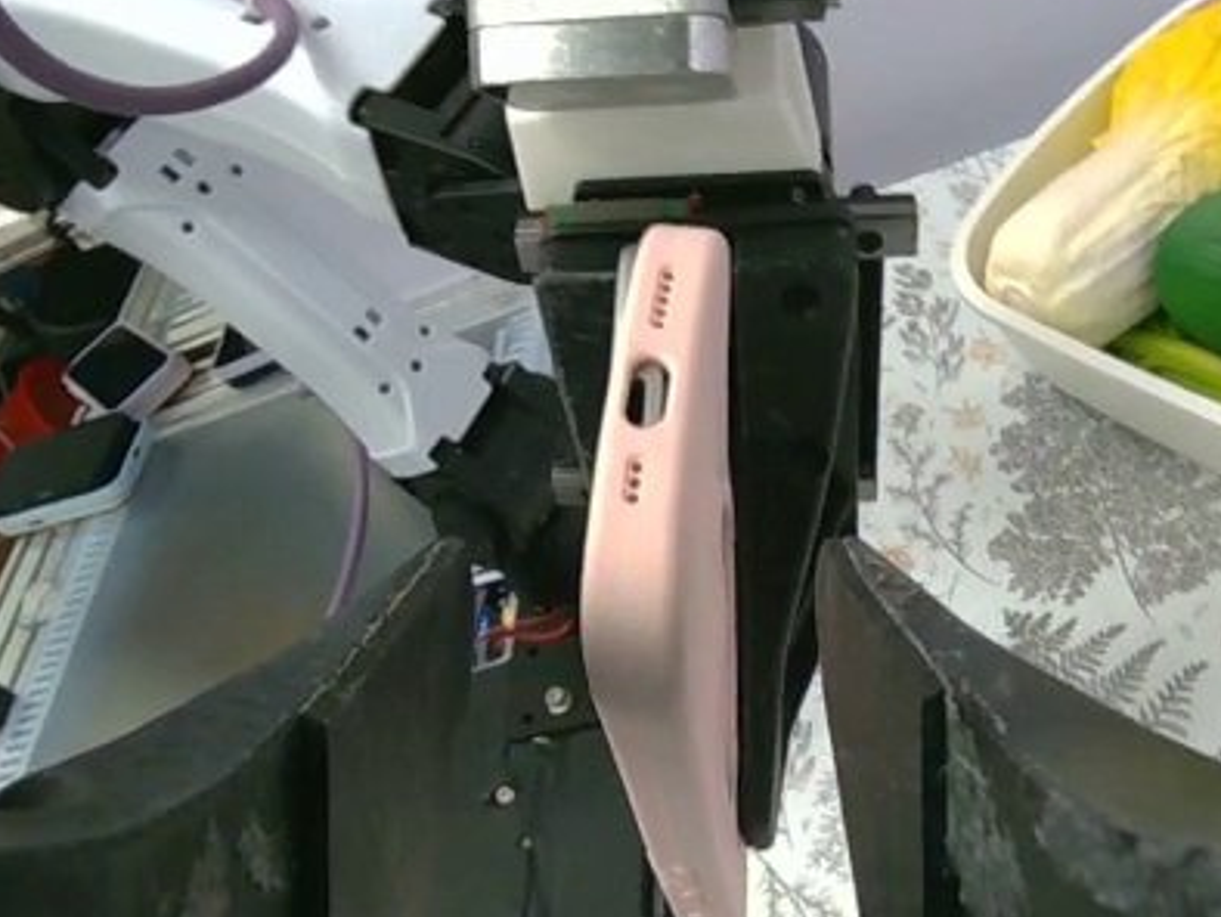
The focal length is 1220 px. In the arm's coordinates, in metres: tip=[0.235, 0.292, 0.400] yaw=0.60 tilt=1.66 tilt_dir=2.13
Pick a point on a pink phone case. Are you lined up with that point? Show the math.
Pink phone case: pixel (655, 614)
Going straight down, the gripper lands at: (636, 567)
Offset right in the image ≈ 0.002 m
Offset up in the image ≈ -0.005 m
Image right, in the arm's axes = (cos(yaw), sin(yaw)) = (cos(0.60), sin(0.60)) = (0.825, 0.565)
Image up, in the arm's axes = (-sin(yaw), cos(yaw)) = (-0.565, 0.825)
Move = offset right × image right + offset up × image up = 0.002 × (0.825, 0.565) + (-0.005) × (-0.565, 0.825) = (0.004, -0.003) m
Target = tip + move = (0.235, 0.292) + (0.004, -0.003) = (0.239, 0.289) m
Length of the move = √(0.004² + (-0.003)²) = 0.005 m
Lined up (within 0.02 m)? 0.005 < 0.02, so yes
